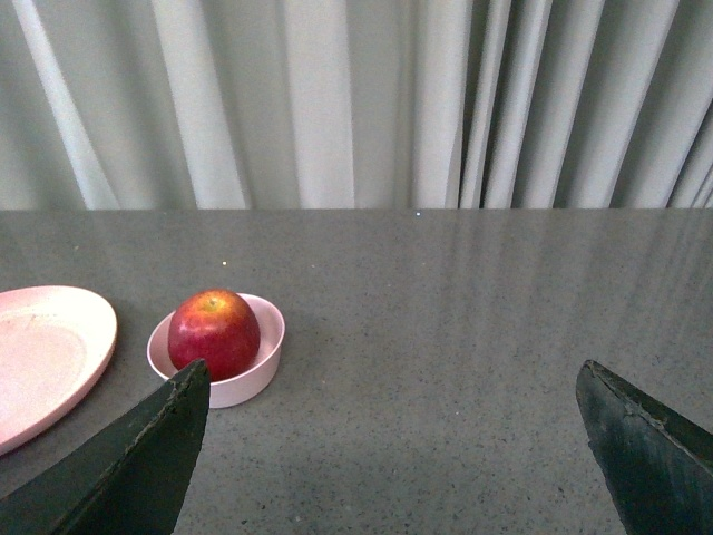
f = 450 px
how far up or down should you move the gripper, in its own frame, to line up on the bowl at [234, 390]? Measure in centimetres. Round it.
20 centimetres down.
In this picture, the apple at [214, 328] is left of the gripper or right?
Left.
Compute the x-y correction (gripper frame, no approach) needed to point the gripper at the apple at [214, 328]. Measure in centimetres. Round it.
13 centimetres to the left and 15 centimetres down.
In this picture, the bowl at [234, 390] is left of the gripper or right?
Left.
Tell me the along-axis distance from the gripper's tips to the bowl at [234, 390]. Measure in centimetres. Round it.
Around 19 centimetres.
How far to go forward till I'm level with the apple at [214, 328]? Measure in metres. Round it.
Around 0.22 metres.
